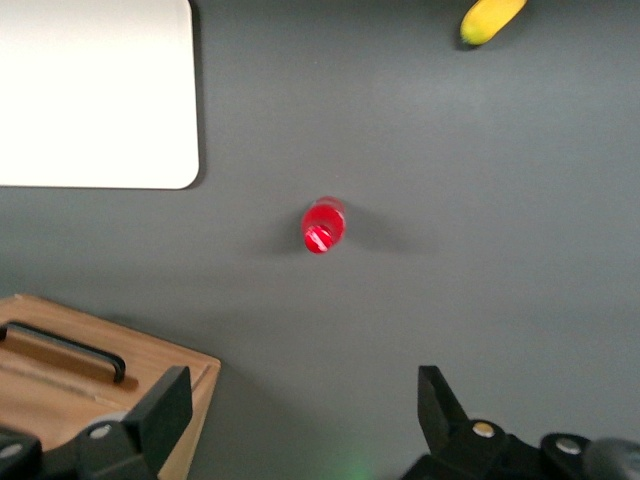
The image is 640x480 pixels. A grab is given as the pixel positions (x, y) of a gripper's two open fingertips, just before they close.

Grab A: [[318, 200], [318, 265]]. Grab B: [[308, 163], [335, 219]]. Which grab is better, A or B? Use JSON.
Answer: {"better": "A", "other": "finger_hits_object"}

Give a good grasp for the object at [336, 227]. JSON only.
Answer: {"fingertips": [[287, 245], [349, 212]]}

